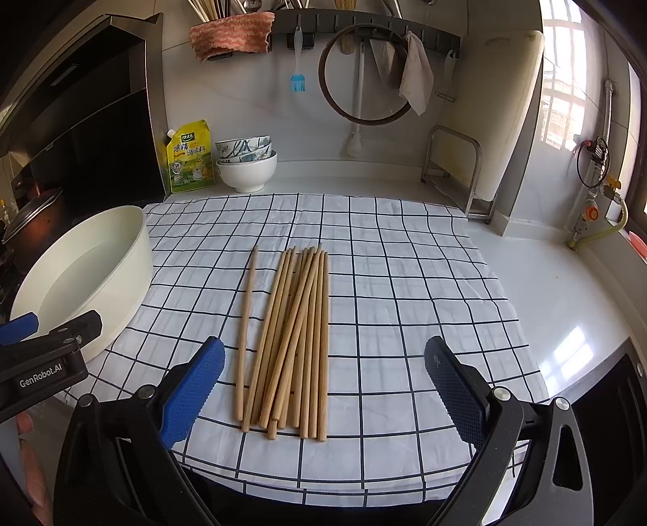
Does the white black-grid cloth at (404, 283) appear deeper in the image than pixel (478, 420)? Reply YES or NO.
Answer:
YES
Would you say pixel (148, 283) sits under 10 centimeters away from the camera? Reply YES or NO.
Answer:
NO
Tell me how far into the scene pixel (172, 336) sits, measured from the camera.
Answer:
22.6 centimeters
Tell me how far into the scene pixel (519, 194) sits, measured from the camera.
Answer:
35.6 centimeters
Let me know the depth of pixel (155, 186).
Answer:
47.6 centimeters
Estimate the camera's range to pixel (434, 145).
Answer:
50.1 centimeters
